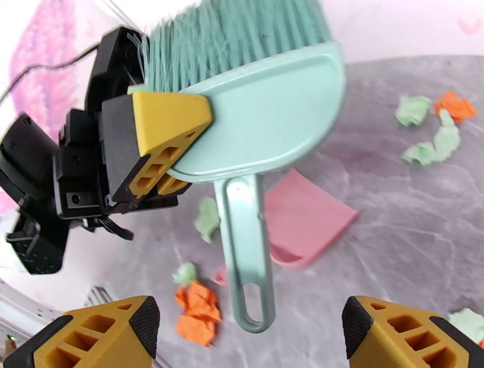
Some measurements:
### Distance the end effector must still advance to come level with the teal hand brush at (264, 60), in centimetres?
6.7

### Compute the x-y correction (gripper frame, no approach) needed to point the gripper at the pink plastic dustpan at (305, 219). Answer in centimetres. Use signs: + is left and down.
[-8.1, 12.9]

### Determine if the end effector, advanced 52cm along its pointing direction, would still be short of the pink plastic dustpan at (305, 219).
No

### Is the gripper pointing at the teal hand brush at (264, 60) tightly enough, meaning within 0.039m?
No

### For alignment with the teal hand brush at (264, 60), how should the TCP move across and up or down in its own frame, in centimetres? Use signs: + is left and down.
[-0.5, -8.6]

